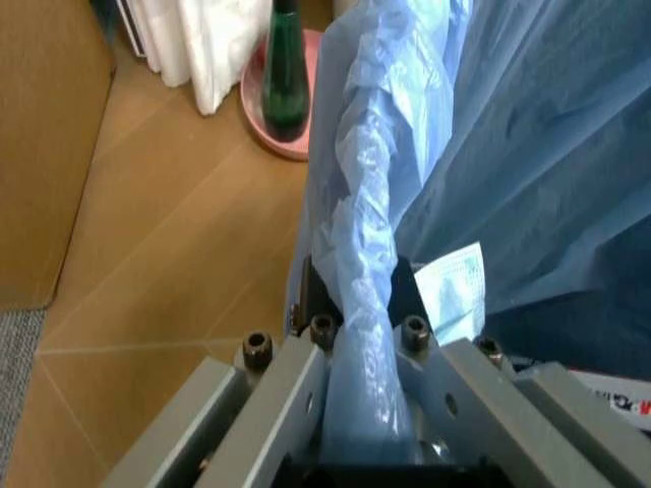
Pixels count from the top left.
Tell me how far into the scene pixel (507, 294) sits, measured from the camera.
0.218 m
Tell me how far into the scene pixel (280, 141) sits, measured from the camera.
0.521 m
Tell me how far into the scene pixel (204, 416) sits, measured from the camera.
0.072 m
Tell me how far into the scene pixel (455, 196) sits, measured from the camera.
0.203 m
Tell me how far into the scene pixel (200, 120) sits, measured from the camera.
0.539 m
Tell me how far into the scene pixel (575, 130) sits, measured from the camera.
0.167 m
